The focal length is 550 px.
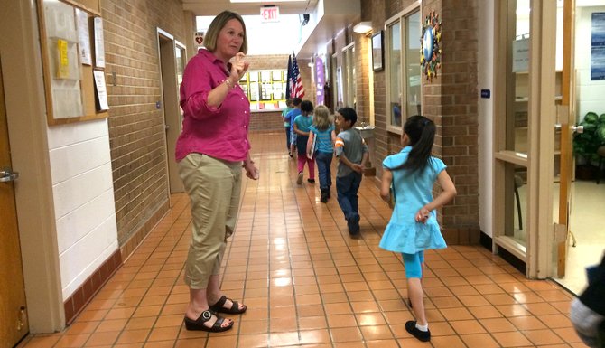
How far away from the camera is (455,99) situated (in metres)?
4.60

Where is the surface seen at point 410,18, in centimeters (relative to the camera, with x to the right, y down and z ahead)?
(121, -175, 621)

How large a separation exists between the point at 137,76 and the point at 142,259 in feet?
6.56

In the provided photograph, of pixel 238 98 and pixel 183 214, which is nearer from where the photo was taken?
pixel 238 98

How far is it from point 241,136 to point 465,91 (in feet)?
7.59

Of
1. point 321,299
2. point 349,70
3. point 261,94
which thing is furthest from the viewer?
point 261,94

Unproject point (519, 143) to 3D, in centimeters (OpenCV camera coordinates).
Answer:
(162, -23, 412)

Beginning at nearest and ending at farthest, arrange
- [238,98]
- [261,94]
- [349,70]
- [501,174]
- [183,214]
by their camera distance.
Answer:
[238,98] → [501,174] → [183,214] → [349,70] → [261,94]

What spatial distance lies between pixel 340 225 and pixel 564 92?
8.91ft

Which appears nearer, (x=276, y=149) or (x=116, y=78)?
(x=116, y=78)

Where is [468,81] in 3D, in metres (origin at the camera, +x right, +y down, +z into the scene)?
(1.38, -0.77, 4.58)

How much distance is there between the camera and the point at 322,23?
9.92 metres

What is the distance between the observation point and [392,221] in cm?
316

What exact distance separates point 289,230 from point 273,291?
5.93ft

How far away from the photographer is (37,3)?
313 cm

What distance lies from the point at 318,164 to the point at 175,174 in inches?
89.4

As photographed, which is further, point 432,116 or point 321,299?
point 432,116

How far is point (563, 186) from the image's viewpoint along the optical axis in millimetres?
3697

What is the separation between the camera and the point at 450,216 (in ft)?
15.6

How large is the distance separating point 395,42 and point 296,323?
15.4 feet

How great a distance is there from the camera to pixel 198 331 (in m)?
3.21

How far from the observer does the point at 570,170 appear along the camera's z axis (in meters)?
3.70

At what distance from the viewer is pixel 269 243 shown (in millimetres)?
5133
